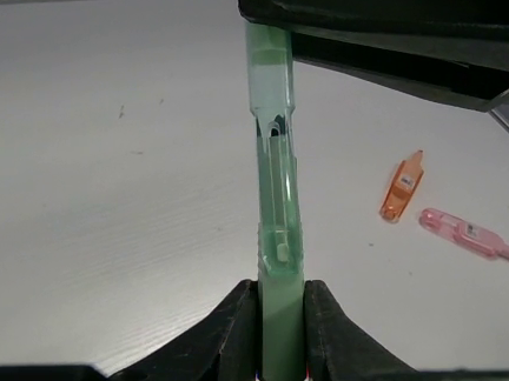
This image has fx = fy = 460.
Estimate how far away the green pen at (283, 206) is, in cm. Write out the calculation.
Actual span: about 1.1 cm
Edge pixels: (260, 207), (299, 206)
Apparent span = sqrt((299 - 260)^2 + (207 - 206)^2) = 39 px
Distance = focal length * actual span / apparent span = 460 * 1.1 / 39 = 13.0 cm
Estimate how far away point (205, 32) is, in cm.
54.7
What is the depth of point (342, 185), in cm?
46.2
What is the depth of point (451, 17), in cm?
10.7
